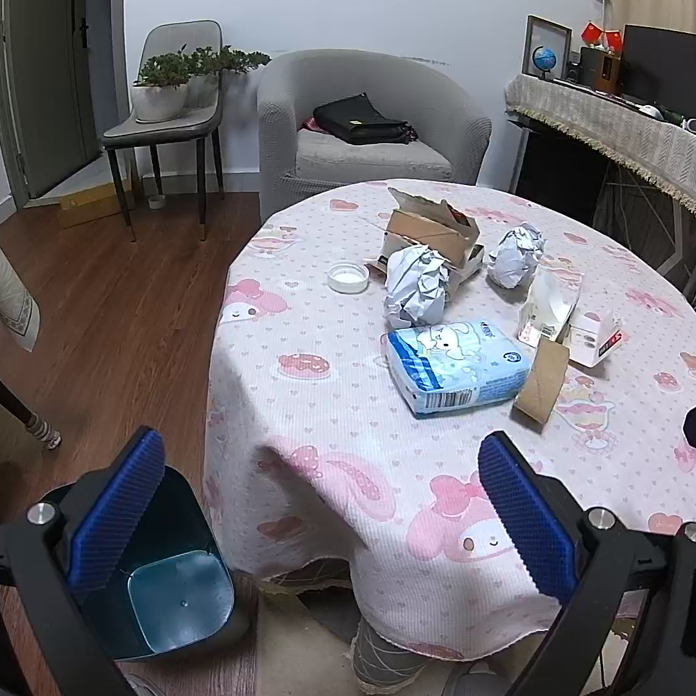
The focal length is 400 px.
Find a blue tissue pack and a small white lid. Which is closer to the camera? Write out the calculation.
Blue tissue pack: at (457, 367), depth ≈ 20.4 cm
Small white lid: at (348, 277), depth ≈ 29.7 cm
Comparison: 20.4 < 29.7
Closer to the camera: blue tissue pack
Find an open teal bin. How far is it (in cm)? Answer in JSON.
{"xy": [166, 576], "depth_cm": 52.8}
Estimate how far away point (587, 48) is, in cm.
113.4
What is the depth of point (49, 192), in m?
1.91
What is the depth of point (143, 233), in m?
1.45
